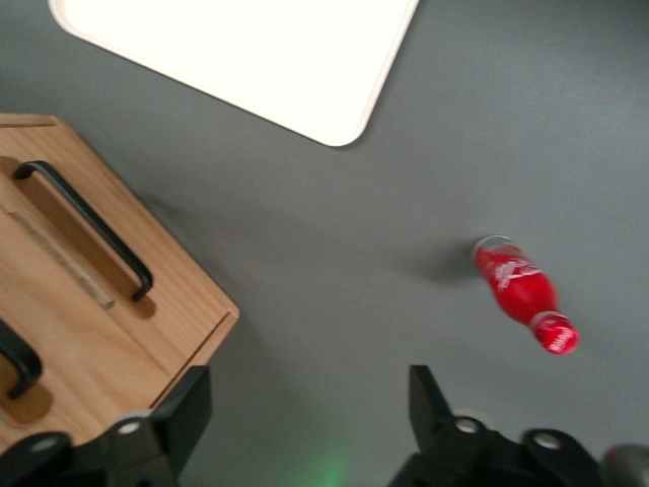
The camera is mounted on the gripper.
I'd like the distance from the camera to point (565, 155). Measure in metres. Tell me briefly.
It's 0.430m away.
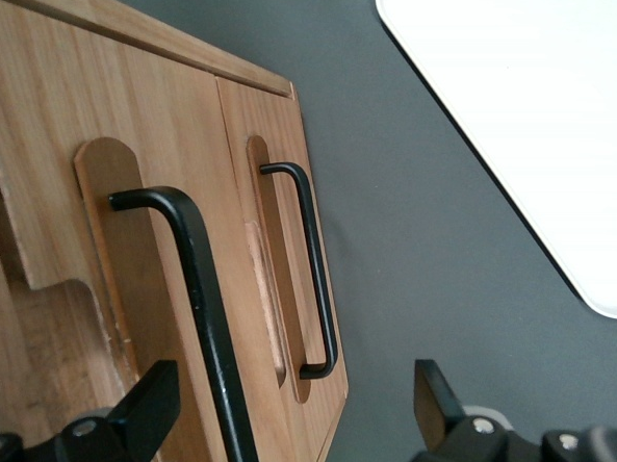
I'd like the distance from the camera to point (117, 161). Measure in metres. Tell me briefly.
It's 0.158m away.
